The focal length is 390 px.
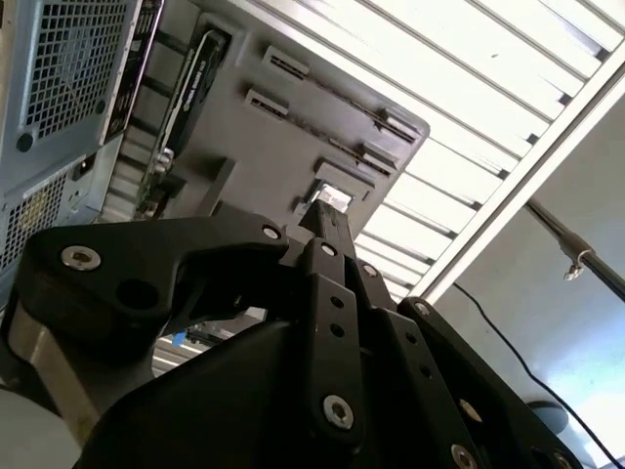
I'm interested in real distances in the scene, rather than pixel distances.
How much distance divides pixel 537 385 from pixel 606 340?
0.361 metres

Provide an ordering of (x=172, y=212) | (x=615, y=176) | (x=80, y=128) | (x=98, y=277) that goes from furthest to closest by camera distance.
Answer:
1. (x=615, y=176)
2. (x=172, y=212)
3. (x=80, y=128)
4. (x=98, y=277)

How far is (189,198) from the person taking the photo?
15.10 inches

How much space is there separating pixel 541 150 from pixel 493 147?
46 millimetres

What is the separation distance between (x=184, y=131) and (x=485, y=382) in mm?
255

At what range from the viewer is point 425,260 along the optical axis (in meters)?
0.431

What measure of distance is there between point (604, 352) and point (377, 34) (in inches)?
77.22

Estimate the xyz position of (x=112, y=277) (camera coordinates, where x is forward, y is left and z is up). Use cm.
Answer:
(6.9, 3.6, -0.8)

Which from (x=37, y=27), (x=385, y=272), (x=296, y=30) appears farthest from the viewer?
(x=385, y=272)

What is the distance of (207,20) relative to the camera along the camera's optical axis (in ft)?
0.854

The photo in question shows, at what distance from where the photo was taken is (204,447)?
5.5 cm

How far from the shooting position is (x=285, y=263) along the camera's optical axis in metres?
0.108

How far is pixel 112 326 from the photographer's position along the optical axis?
64 mm

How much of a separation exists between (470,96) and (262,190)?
0.679ft

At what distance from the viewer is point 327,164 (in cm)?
35.3

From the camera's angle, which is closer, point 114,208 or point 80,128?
point 80,128

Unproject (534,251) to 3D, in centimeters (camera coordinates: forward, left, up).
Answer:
(137.7, -80.1, -6.4)

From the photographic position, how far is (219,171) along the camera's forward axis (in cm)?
33.5

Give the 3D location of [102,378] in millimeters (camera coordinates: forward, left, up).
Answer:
(64, 35, -24)

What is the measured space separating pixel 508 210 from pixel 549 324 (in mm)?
1479

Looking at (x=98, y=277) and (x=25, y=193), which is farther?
(x=25, y=193)

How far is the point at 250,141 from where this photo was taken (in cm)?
35.0

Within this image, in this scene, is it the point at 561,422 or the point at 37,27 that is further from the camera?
the point at 561,422
